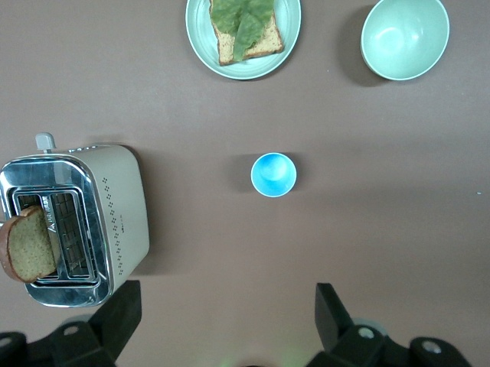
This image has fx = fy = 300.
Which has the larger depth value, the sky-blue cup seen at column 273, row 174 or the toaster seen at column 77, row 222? Farther: the sky-blue cup
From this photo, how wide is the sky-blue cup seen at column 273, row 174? It measures about 8.1 cm.
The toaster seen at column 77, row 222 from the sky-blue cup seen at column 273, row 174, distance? It's about 34.9 cm.
